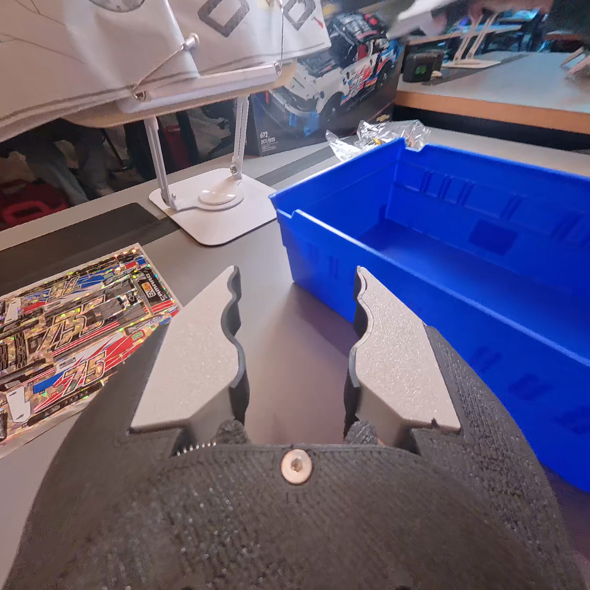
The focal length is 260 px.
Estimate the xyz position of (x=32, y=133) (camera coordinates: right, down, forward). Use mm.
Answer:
(-1186, -729, 1161)

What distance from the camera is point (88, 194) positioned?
1785 mm

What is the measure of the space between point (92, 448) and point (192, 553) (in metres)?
0.033

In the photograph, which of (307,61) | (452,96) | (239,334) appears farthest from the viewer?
(452,96)

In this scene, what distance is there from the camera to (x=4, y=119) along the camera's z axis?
0.195 m

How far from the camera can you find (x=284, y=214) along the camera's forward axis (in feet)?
0.713

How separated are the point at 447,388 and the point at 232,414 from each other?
60 mm

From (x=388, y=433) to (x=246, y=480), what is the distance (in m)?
0.038

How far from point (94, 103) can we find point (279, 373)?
0.278 meters

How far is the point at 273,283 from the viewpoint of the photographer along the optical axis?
0.956 feet

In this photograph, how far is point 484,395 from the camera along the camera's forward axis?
0.068 metres

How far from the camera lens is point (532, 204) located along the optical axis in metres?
0.248

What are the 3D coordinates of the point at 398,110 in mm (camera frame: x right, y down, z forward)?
(292, -518, 709)

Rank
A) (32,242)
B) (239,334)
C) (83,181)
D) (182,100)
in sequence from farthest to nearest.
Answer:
(83,181) → (32,242) → (182,100) → (239,334)

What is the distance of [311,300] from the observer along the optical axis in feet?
0.892

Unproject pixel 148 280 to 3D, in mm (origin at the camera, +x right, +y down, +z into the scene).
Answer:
(-173, -17, 303)

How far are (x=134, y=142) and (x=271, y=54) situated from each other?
1.877m

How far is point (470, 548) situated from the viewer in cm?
4.1

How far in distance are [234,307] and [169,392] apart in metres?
0.042

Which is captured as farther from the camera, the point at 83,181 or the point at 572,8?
the point at 83,181

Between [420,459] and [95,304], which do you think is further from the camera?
[95,304]

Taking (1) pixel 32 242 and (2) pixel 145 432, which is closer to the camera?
(2) pixel 145 432

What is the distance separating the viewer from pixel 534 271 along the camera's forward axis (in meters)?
0.272
